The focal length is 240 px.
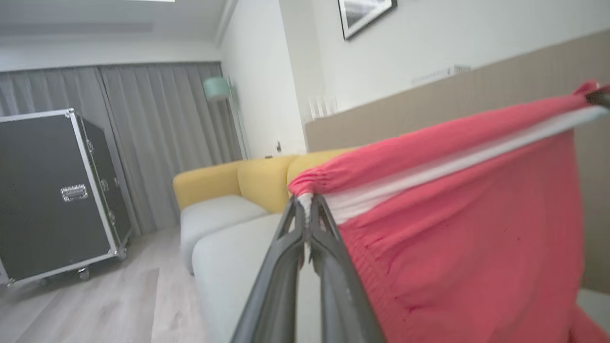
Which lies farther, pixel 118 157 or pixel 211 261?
pixel 118 157

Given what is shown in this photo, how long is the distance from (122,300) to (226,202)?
0.941 metres

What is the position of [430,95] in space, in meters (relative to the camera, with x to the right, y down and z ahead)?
(0.486, -0.295, 0.924)

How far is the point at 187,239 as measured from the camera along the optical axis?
4.538ft

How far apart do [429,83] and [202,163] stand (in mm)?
2894

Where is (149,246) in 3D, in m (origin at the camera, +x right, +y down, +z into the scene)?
(-1.534, 0.742, 2.295)

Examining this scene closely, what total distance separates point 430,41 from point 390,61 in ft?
0.789

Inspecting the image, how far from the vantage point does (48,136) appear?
1.614 metres

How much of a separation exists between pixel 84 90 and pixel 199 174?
1.672m

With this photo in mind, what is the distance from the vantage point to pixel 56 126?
1.638 meters

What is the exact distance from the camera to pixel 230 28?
2683mm

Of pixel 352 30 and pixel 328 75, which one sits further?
pixel 328 75

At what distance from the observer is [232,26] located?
8.578ft

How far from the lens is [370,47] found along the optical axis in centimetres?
143.0

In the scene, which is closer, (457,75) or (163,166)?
(457,75)

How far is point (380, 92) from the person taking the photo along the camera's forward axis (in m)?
1.429

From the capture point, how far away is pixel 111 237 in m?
1.808

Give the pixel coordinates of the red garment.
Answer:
[456, 215]
